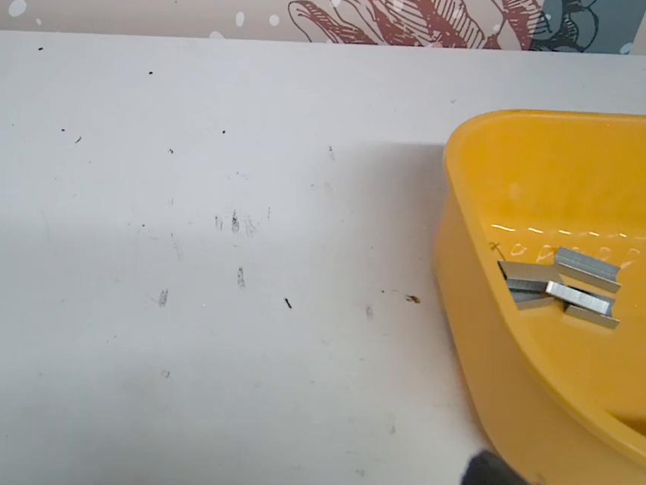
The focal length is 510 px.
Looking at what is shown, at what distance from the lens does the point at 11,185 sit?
269mm

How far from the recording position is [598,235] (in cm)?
31.3

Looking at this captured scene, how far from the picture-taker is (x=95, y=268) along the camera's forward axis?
24.3cm

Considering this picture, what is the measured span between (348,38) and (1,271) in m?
0.352

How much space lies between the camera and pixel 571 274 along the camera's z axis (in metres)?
0.293

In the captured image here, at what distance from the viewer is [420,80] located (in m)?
0.415

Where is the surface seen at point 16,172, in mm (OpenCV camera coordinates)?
(-187, -39, 277)

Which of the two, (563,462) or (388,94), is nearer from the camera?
(563,462)

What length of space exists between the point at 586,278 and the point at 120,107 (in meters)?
0.293

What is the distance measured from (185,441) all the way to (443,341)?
0.123 m

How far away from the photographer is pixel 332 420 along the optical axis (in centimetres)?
21.8

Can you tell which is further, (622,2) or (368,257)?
(622,2)

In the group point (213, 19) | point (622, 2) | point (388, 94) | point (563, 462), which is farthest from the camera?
point (622, 2)

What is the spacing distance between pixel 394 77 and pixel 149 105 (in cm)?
19.4

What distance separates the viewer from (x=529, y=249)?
0.301m

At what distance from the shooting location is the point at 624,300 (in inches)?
11.30

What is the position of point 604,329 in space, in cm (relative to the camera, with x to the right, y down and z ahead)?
(12.3, 3.5, 27.3)

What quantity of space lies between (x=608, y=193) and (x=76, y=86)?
341 millimetres

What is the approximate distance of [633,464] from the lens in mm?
169

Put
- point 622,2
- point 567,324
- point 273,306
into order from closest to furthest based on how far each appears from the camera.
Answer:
point 273,306 < point 567,324 < point 622,2

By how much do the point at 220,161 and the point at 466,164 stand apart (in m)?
0.141

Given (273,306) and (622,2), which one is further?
(622,2)

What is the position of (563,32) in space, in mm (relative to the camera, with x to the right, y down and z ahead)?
(206, -177, 495)
